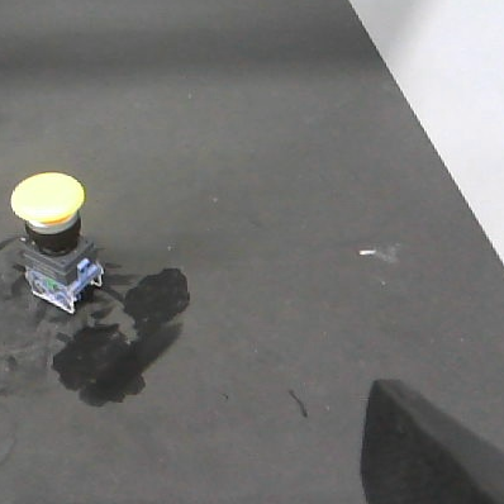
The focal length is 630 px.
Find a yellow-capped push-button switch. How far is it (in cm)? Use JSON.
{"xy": [46, 199], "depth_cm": 33.3}
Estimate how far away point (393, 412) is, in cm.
10.7
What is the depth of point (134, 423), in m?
0.321
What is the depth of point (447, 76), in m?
0.468
